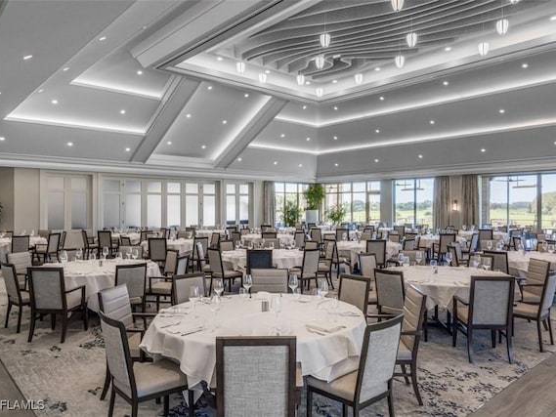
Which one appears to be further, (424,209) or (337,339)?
(424,209)

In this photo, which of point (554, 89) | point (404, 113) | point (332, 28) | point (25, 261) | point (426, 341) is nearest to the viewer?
point (426, 341)

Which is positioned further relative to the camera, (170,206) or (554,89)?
(170,206)

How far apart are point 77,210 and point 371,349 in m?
14.6

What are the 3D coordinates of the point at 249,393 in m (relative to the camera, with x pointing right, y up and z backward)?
(-0.16, -1.06, -2.30)

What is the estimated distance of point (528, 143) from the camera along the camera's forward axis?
12.2 m

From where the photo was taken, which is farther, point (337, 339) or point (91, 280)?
point (91, 280)

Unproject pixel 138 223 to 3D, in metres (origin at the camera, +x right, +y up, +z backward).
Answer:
(-5.66, -0.60, -16.40)

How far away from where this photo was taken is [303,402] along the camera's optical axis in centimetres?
355

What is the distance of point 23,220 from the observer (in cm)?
1377

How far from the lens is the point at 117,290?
3891 millimetres

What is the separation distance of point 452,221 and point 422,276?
483 inches

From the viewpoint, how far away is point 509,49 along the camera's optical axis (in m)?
8.81

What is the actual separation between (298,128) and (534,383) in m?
13.5

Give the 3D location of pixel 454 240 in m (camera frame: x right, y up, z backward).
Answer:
(4.90, -0.89, -10.93)

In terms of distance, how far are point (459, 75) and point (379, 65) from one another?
89.3 inches

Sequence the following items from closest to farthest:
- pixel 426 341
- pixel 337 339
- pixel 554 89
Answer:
pixel 337 339, pixel 426 341, pixel 554 89

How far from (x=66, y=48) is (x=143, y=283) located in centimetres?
323

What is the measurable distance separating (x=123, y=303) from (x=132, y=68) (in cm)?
839

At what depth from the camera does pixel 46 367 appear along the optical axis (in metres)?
4.40

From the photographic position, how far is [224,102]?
13.2 meters

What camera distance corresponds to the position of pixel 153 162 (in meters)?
15.1

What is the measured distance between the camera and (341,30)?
853 centimetres
